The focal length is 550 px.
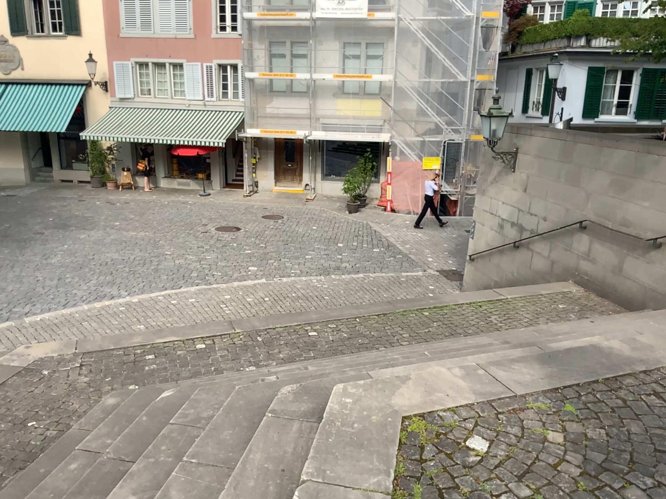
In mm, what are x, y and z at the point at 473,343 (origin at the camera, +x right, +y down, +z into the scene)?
(942, 602, 3537)

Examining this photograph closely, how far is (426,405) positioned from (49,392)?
3.74 m

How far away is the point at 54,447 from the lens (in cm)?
369

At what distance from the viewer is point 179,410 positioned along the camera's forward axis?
3.31 meters

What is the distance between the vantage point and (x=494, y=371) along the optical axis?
2898 millimetres

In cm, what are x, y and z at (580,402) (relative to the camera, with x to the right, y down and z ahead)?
(122, 74, 265)

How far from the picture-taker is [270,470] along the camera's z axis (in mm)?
2309

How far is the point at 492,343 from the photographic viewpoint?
344 centimetres

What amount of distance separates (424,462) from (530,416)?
0.67 metres

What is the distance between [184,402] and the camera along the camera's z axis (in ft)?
11.2

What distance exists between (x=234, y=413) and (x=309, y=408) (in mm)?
498

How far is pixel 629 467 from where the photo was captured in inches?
86.6

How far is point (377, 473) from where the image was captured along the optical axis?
2.09 m

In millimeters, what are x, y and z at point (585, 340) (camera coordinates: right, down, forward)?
(1591, 560, 3383)

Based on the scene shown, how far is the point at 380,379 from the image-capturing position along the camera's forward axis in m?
2.80
